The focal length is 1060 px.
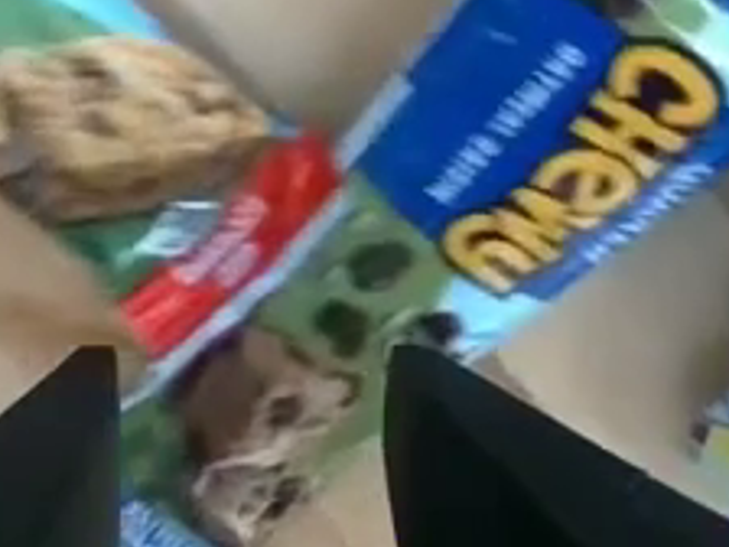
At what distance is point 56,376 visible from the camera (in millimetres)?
94

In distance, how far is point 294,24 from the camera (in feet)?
0.44

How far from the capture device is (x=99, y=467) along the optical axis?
0.273 ft

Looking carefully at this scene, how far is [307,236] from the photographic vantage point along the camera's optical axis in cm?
13.8

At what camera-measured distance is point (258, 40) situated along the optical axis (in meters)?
0.14

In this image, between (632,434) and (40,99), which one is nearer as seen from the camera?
(40,99)

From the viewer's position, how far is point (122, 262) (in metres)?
0.14

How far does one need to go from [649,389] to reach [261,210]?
0.191ft

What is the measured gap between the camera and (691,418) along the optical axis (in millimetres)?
155

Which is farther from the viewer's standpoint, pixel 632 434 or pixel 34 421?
pixel 632 434

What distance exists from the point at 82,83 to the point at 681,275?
79mm

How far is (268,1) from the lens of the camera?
0.13 meters

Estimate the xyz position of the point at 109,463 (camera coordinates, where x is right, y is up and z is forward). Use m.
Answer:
(-0.022, -0.016, 0.089)

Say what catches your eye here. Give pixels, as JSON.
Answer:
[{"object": "dark blue bar", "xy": [561, 151]}]

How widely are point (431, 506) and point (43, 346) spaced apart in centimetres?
10.5

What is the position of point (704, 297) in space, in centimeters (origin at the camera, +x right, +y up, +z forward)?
(4.1, -0.3, 14.4)

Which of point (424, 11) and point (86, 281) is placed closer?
point (424, 11)
